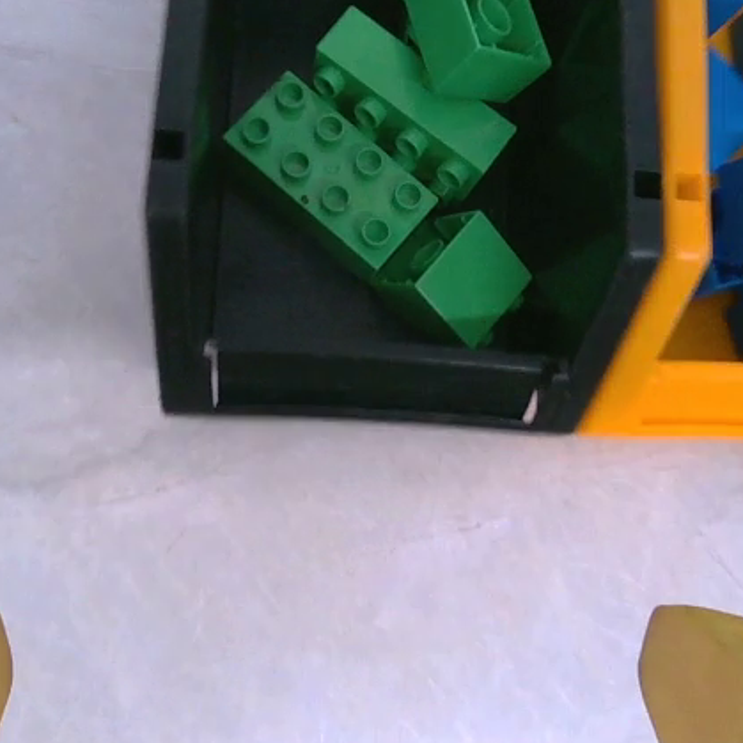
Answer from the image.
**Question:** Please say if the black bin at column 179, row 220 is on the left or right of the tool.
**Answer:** left

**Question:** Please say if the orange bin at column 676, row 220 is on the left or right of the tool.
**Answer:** right

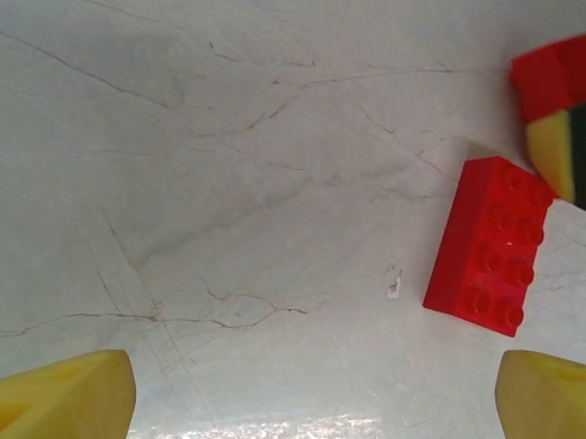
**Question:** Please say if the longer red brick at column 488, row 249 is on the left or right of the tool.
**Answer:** right

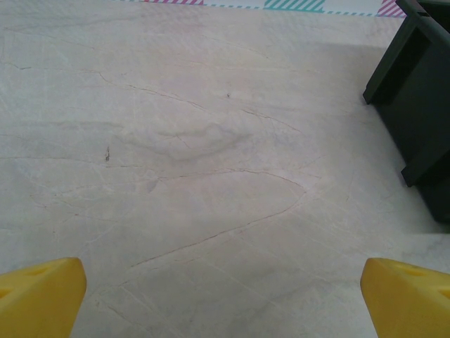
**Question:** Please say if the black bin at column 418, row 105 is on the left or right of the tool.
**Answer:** right

